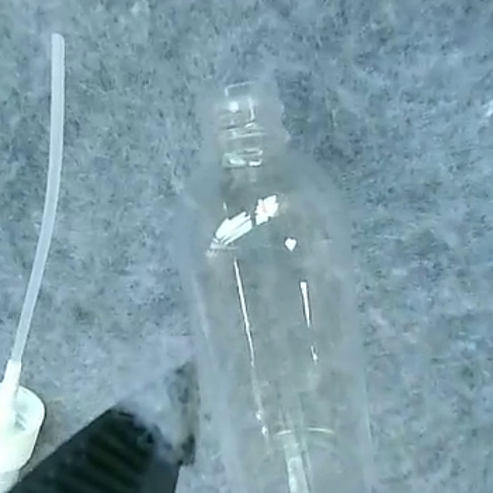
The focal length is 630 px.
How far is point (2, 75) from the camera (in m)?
0.158
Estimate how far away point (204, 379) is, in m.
0.193
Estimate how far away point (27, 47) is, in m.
0.154
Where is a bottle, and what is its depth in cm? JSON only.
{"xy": [264, 334], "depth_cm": 18.5}
